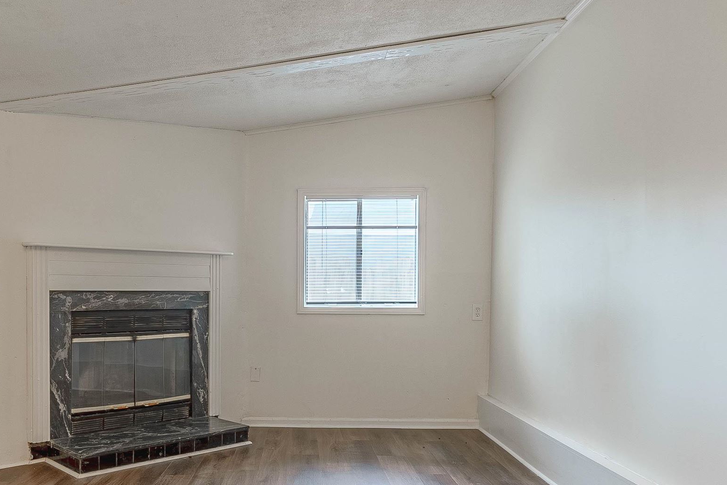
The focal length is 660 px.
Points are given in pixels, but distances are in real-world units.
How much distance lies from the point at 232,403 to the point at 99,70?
294 centimetres

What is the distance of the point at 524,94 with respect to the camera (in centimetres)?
513

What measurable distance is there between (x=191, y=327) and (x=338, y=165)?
1885 millimetres

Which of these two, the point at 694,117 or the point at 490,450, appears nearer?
the point at 694,117

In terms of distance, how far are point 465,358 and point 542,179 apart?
1.83m

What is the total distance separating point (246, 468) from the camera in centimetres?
425

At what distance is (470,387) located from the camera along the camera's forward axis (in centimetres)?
581

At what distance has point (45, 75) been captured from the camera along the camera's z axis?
148 inches

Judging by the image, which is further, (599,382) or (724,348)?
(599,382)

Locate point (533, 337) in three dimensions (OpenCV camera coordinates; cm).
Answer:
(114, 68, 478)

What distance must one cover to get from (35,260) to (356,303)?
8.78ft

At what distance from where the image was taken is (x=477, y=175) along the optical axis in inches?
233

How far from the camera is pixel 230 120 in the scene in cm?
533

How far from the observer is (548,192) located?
459 cm

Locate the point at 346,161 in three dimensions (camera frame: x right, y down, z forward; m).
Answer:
(-0.18, -0.69, 5.84)

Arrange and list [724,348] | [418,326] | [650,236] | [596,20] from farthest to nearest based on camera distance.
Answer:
[418,326], [596,20], [650,236], [724,348]

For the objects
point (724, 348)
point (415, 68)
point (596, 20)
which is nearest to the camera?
point (724, 348)

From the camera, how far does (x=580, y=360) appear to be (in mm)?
3996

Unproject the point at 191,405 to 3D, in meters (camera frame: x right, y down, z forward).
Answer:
(-1.43, 1.35, 5.21)

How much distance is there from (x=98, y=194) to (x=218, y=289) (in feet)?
4.16

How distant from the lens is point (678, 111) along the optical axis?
307 cm

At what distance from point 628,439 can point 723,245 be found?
3.79ft
